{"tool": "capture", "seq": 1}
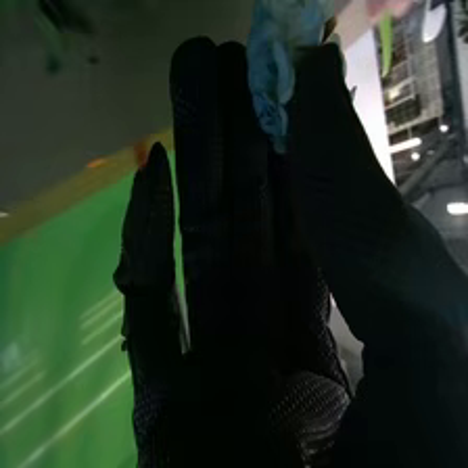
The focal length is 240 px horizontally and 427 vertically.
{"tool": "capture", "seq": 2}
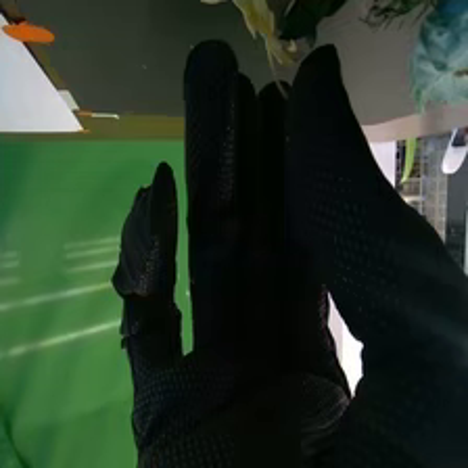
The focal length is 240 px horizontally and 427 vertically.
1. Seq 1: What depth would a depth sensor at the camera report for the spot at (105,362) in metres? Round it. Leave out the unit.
1.06
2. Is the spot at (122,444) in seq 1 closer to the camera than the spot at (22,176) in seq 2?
no
